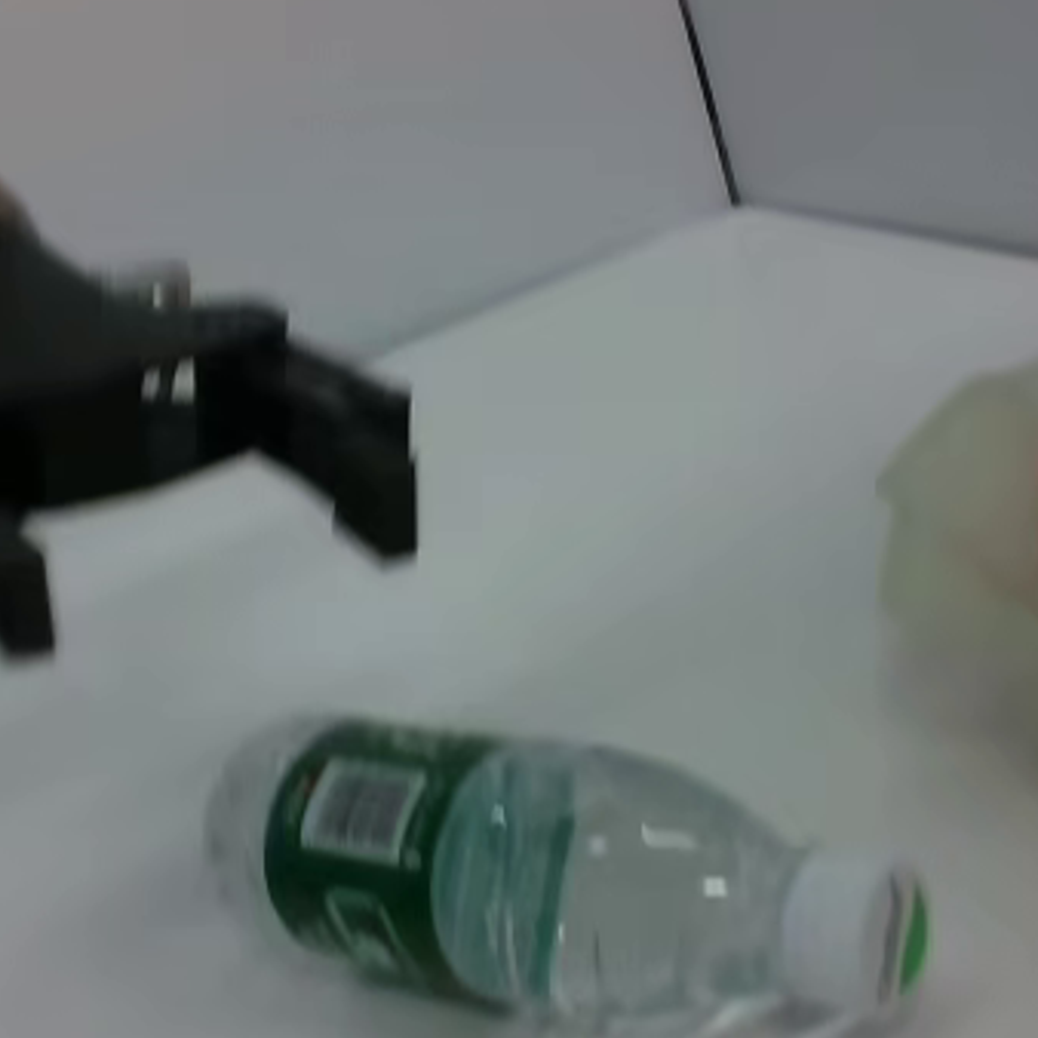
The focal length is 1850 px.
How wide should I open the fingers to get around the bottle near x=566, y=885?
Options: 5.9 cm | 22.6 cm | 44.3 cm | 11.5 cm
5.9 cm
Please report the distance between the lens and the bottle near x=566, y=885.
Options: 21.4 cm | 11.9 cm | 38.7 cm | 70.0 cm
38.7 cm
